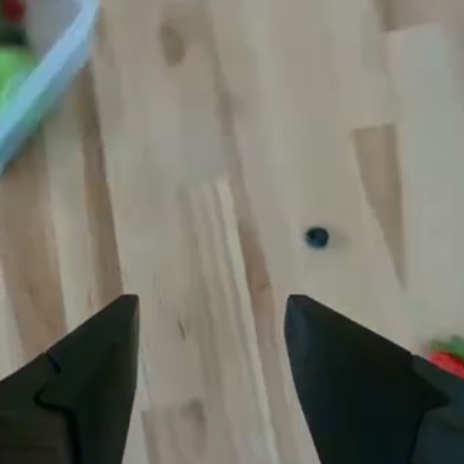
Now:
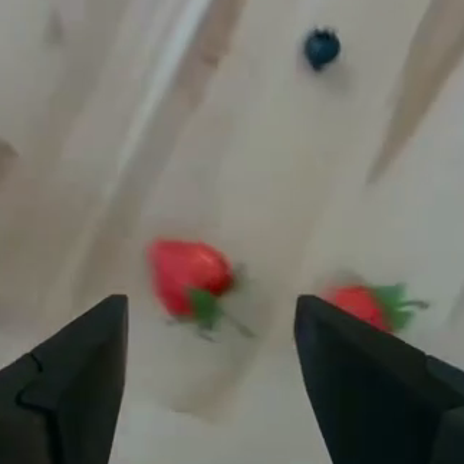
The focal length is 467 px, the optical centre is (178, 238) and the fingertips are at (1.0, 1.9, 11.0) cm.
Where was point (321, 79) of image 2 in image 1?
[329, 251]
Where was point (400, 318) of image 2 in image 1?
out of view
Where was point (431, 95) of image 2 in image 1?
[399, 210]
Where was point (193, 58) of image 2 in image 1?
[253, 291]
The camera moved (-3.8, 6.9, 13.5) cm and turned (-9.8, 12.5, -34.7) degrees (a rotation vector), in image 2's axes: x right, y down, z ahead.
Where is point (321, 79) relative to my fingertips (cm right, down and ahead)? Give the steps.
Same point in image 1: (329, 251)
Lens distortion: small
Without the rotation = (329, 251) rotated by (9.8, -12.5, 34.7) degrees = (218, 227)
Shift in y = 227 - 79 = 148 px
Pixels from centre = 227 - 238 = -11 px
Depth = (focal length * move down - pixels from centre * move ahead) / shift = (467 * 6.9 - (-11) * 13.5) / 148 = (3222.3 - (-148.5)) / 148 = 3370.8 / 148 = 22.8 cm
Right of the camera = (x - centre x) * depth / focal length = (321 - 178) * 22.8 / 467 = 7.0 cm
Down from the camera = (y - centre y) * depth / focal length = (79 - 238) * 22.8 / 467 = -7.8 cm
From the fingertips = (right, down, depth) - fingertips = (7.0, -7.8, 22.8) - (1.0, 1.9, 11.0) = (6.0, -9.7, 11.8) cm
Between the fingers? no
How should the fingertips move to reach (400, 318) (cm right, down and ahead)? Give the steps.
Same point in image 1: out of view, so can't triangulate
Depth by eye: about 21.6 cm
Right of the camera = (x - centre x) * depth / focal length = (400 - 178) * 21.6 / 467 = 10.3 cm
Down from the camera = (y - centre y) * depth / focal length = (318 - 238) * 21.6 / 467 = 3.7 cm
From the fingertips = (right, down, depth) - fingertips = (10.3, 3.7, 21.6) - (1.0, 1.9, 11.0) = (9.3, 1.8, 10.6) cm
Between the fingers? no
